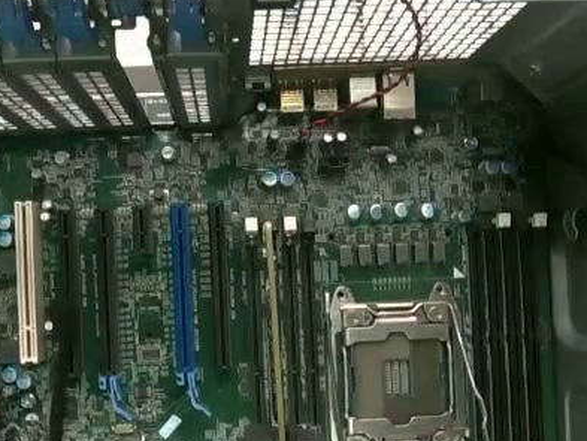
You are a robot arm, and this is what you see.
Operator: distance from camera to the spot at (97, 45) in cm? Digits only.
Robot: 22.0
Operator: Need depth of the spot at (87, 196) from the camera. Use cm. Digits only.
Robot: 32.1
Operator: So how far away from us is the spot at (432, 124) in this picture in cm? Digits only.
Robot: 34.5
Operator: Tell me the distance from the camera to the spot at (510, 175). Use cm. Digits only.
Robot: 34.7
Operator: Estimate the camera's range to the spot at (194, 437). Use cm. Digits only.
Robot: 31.3
